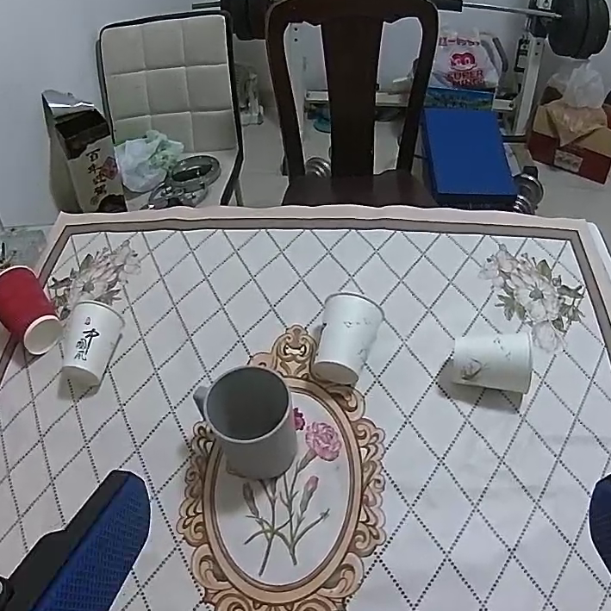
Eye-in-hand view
The camera is separated from the white paper cup at pixel (490, 362) by 57 cm.
The true width of the grey mug at pixel (249, 422) is 8 cm.
Measured from the camera, the farther of the dark wooden chair at pixel (351, 102) and the grey mug at pixel (249, 422) is the dark wooden chair.
Measured from the camera, the red paper cup at pixel (21, 308) is 59 cm away.
